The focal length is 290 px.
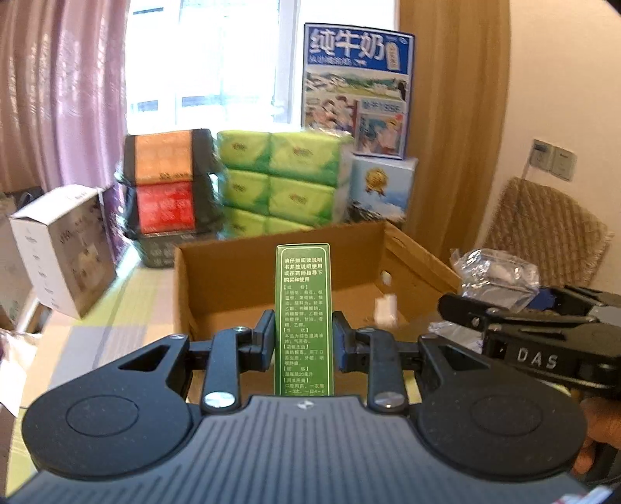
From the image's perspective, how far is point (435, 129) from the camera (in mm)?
683

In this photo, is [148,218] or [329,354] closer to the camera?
[329,354]

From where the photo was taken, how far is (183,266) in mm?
350

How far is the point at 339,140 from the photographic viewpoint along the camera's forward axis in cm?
42.9

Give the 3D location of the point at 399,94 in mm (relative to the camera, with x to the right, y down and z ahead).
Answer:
(172, -315, 485)

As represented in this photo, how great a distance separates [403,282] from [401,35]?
473 millimetres

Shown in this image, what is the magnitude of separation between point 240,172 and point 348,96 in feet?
0.84

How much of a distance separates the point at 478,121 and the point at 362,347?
2.936 ft

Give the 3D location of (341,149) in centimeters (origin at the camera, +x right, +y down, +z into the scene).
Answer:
(4.9, -16.9, 44.0)

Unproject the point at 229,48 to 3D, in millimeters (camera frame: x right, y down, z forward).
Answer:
(-440, -1116, 1225)

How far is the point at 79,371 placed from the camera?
0.28m

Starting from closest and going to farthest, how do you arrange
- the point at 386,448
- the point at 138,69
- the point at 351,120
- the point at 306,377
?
the point at 386,448 → the point at 306,377 → the point at 351,120 → the point at 138,69

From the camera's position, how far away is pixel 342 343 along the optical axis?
111mm

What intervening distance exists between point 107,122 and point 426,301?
4.474 feet

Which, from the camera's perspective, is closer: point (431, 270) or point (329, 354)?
point (329, 354)

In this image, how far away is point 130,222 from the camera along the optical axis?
44.5 centimetres

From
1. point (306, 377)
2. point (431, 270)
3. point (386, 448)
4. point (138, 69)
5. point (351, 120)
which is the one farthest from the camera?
point (138, 69)

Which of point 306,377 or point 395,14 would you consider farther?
point 395,14

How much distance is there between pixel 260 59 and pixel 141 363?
167.6cm

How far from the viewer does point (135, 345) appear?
34.9cm

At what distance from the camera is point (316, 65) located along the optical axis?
0.47 m

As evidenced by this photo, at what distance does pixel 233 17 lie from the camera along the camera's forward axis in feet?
3.71

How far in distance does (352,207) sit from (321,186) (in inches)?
5.40
